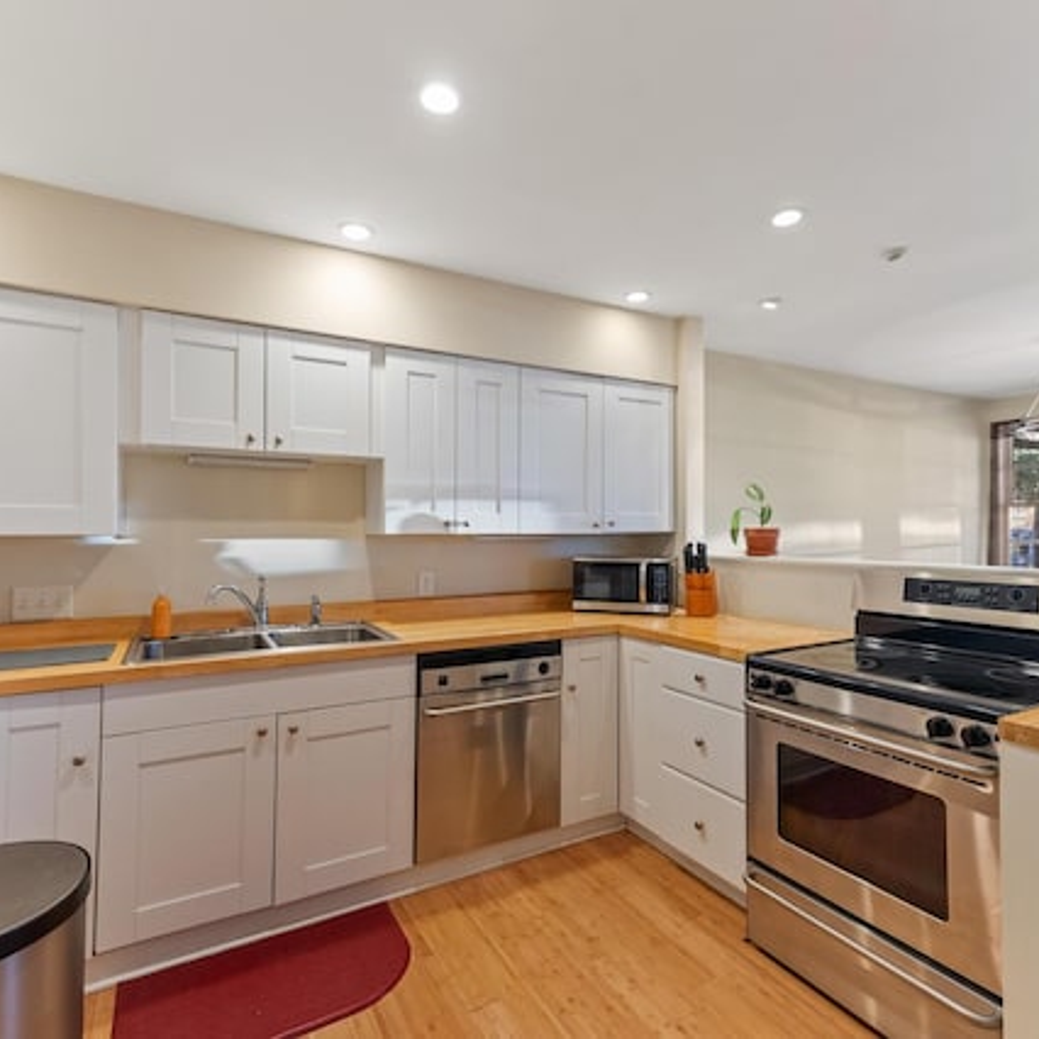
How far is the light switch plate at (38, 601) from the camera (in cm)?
230.1
